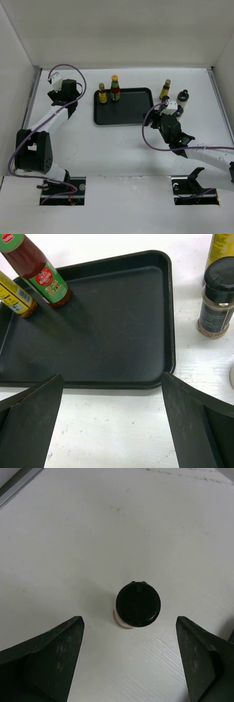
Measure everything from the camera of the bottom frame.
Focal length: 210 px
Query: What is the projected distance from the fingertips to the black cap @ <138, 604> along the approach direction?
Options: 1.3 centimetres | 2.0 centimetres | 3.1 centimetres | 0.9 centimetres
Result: 3.1 centimetres
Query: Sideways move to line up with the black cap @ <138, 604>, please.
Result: 0.7 centimetres right
